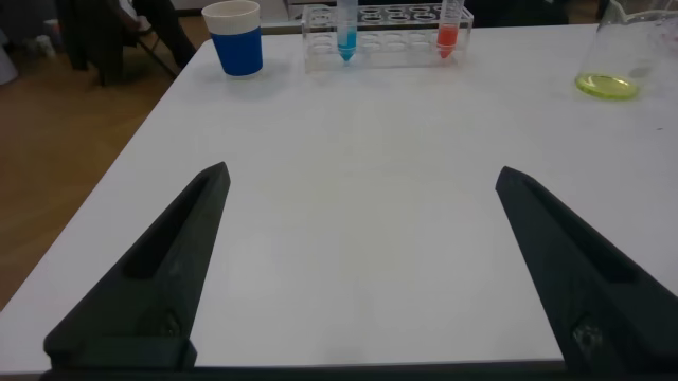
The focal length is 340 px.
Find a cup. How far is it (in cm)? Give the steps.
Pixel: (229, 37)
Edges: (213, 40), (260, 36)
Span in pixels = √((260 − 213)² + (40 − 36)²) = 47 px
Actual span ≈ 6.4 cm
Depth = focal length × actual span / span in pixels = 340 × 6.4 / 47 = 46.3 cm
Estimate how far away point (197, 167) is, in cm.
35.7
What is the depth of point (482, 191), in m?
0.32
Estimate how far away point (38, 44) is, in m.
2.50
